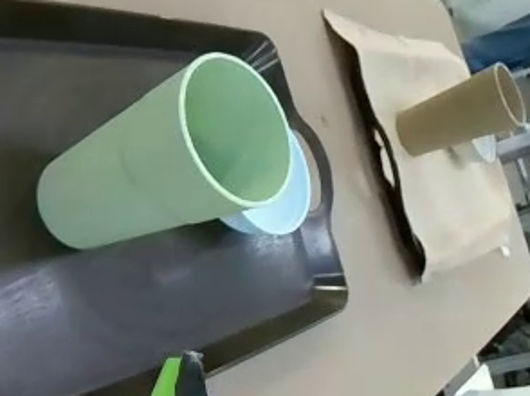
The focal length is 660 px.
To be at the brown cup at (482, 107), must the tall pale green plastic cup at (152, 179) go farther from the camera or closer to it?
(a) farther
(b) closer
a
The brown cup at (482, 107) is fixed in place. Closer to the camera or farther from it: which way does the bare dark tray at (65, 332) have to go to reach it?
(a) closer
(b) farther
b
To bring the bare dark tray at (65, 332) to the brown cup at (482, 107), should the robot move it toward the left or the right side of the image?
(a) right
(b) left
a
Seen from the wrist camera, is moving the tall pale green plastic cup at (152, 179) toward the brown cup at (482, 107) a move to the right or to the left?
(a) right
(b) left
a
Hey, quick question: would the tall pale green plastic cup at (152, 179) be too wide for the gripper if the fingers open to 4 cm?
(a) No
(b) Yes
b
